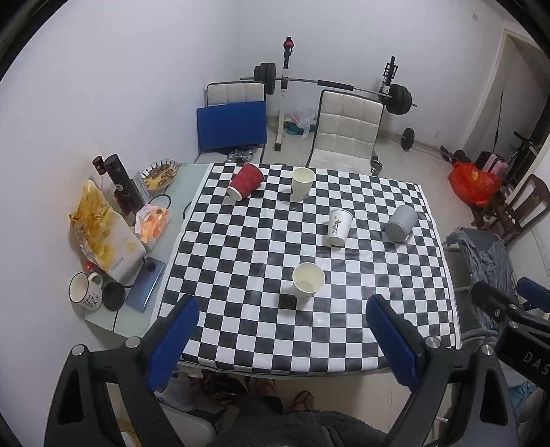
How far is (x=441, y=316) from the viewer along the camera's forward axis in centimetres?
49.3

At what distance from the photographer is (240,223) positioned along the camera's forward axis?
687 mm

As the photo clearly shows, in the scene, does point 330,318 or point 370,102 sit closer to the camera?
point 330,318

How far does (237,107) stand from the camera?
50.46 inches

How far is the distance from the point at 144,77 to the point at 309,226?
882mm

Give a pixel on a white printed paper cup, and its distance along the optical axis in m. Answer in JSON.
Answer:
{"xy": [339, 227], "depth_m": 0.616}

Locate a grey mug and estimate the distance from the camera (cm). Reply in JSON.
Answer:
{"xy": [400, 224], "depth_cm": 60.7}

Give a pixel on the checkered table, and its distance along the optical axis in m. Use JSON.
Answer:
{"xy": [244, 263], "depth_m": 0.606}

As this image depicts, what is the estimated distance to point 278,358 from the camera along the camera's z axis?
1.490ft

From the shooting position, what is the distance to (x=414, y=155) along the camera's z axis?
7.636 ft

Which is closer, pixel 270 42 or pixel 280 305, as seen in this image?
pixel 280 305

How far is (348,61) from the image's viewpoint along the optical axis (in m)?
1.779

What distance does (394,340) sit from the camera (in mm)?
80

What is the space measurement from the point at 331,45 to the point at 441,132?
185.7 centimetres

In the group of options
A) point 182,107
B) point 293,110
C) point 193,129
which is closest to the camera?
point 182,107

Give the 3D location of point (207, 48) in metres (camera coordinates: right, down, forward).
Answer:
(-0.465, -1.184, 1.103)

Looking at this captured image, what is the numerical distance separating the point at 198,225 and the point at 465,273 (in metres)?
2.027

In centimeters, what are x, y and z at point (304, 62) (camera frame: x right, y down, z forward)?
(29.4, -168.5, 185.1)

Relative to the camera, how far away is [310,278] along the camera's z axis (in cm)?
49.5

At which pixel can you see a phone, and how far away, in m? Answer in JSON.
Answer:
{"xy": [146, 286], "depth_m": 0.547}

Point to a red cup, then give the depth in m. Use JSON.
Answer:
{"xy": [245, 180], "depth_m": 0.711}

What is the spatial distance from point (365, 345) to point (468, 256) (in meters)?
1.329

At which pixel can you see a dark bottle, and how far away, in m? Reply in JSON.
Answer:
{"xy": [121, 185], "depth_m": 0.555}
